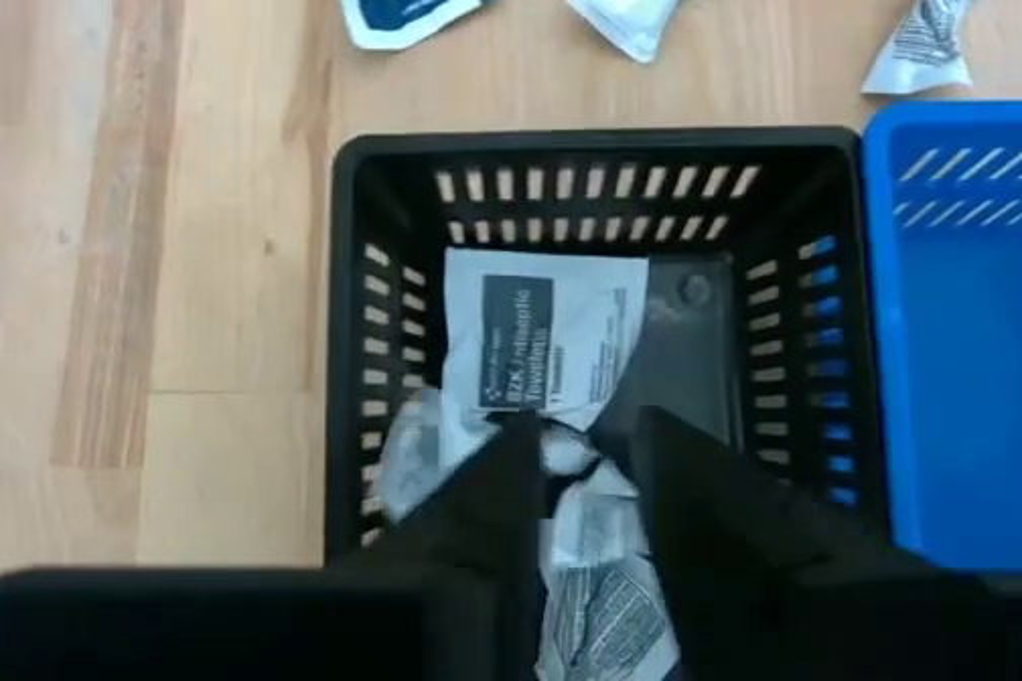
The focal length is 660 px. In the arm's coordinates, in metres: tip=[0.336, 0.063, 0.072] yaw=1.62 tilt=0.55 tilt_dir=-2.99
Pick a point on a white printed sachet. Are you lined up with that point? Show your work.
White printed sachet: pixel (528, 341)
Spot straight below the gripper: (576, 437)
Error right in the image ≈ -0.012 m
Error up in the image ≈ 0.025 m
Image right, in the arm's axes = (cos(yaw), sin(yaw)) = (cos(1.62), sin(1.62)) = (-0.049, 0.999)
Image up, in the arm's axes = (-sin(yaw), cos(yaw)) = (-0.999, -0.049)
Move = error right * image right + error up * image up = -0.012 * (-0.049, 0.999) + 0.025 * (-0.999, -0.049) = (-0.024, -0.013) m
New position = tip + move = (0.336, 0.063) + (-0.024, -0.013) = (0.312, 0.050) m
Distance to move = sqrt((-0.024)^2 + (-0.013)^2) = 0.027 m
Lined up (within 0.02 m)? 0.027 >= 0.02, so no
